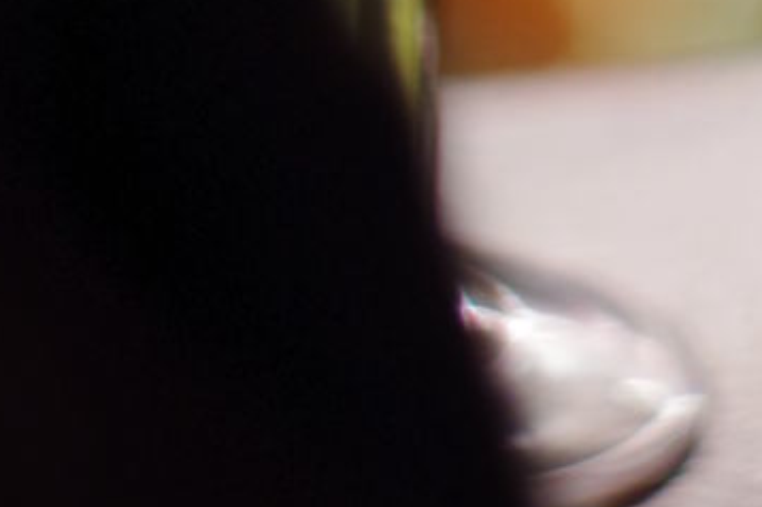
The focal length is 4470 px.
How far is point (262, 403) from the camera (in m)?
0.35
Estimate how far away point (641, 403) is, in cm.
43.3
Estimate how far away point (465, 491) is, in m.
0.37
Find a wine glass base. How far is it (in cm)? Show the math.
Location: (582, 390)
Edge pixels: (467, 258), (654, 488)
Span in the image = sqrt((654 - 467)**2 + (488 - 258)**2) = 296 px
Real span ~ 2.9 cm
Depth = focal length * real span / span in the image = 4470 * 2.9 / 296 = 43.8 cm
